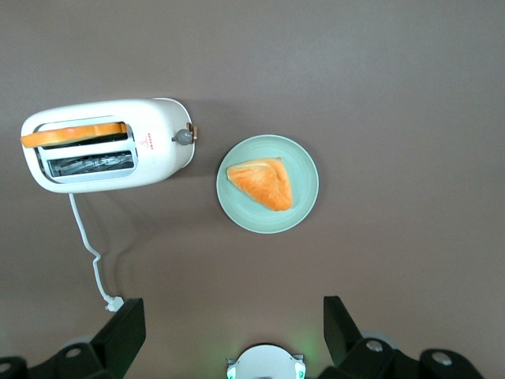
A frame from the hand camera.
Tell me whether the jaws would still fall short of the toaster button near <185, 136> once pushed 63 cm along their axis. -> no
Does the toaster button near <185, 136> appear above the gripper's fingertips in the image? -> yes
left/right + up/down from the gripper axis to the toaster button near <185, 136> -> left 9.7 cm / up 9.4 cm
